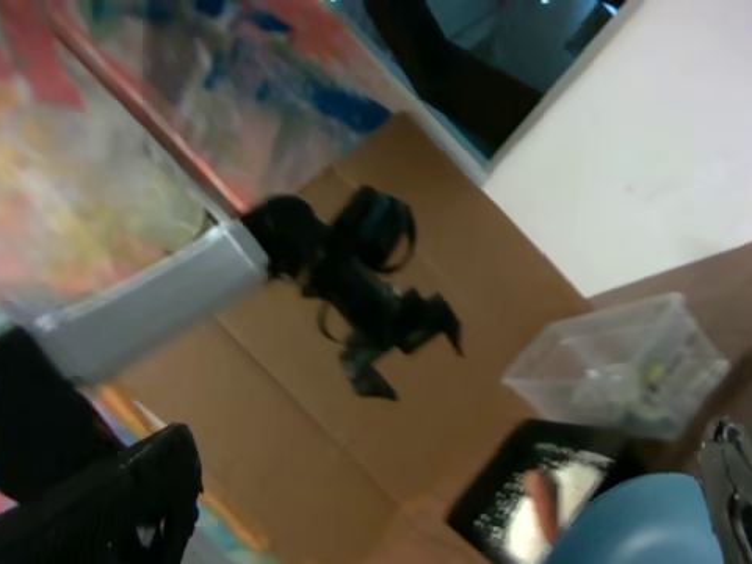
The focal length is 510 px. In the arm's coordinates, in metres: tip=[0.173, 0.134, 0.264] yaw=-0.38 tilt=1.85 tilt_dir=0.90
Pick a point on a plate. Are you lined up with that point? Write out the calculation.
Plate: pixel (649, 525)
Where the gripper would land, going straight down: below the image
Error right in the image ≈ -0.002 m
Error up in the image ≈ 0.317 m
Image right, in the arm's axes = (cos(yaw), sin(yaw)) = (cos(-0.38), sin(-0.38)) = (0.929, -0.371)
Image up, in the arm's axes = (-sin(yaw), cos(yaw)) = (0.371, 0.929)
Move = error right × image right + error up × image up = -0.002 × (0.929, -0.371) + 0.317 × (0.371, 0.929) = (0.116, 0.295) m
New position = tip + move = (0.173, 0.134) + (0.116, 0.295) = (0.289, 0.429) m
Distance to move = √(0.116² + 0.295²) = 0.317 m
Lined up (within 0.02 m)? 0.317 ≥ 0.02, so no
